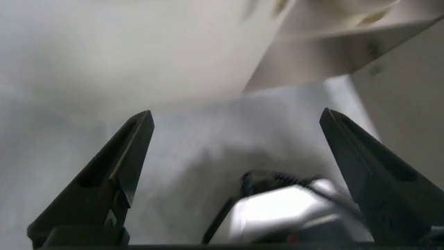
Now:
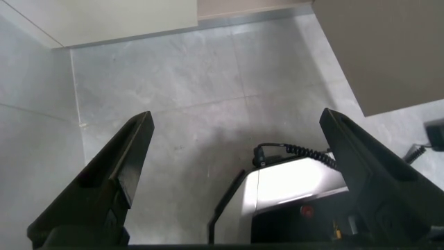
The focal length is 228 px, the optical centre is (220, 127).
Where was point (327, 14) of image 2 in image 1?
[365, 88]
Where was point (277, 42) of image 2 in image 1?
[309, 105]
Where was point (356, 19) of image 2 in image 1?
[399, 101]
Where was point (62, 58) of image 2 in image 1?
[97, 131]
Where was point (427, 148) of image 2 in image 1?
out of view
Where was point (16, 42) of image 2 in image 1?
[64, 135]
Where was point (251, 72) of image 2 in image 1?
[285, 137]
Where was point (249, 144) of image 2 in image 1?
hidden
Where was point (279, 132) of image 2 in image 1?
hidden
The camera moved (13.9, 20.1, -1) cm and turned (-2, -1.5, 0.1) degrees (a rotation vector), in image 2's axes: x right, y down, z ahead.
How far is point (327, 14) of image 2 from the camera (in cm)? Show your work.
Same point in image 1: (365, 88)
Lens distortion: small
Corrected for the turn = (365, 88) rotated by (2, 1.5, -0.1) degrees = (374, 79)
Disparity in y = 79 - 14 = 65 px
Pixels from centre = 79 - 127 = -48 px
Depth = (focal length * move down - pixels from centre * move ahead) / disparity = (228 * 20.1 - (-48) * (-1)) / 65 = (4582.8 - 48) / 65 = 4534.8 / 65 = 69.8 cm
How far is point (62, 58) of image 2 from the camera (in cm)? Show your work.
Same point in image 1: (97, 131)
Lens distortion: small
Corrected for the turn = (97, 131) rotated by (2, 1.5, -0.1) degrees = (105, 123)
Disparity in y = 123 - 58 = 65 px
Pixels from centre = 123 - 127 = -4 px
Depth = (focal length * move down - pixels from centre * move ahead) / disparity = (228 * 20.1 - (-4) * (-1)) / 65 = (4582.8 - 4) / 65 = 4578.8 / 65 = 70.4 cm
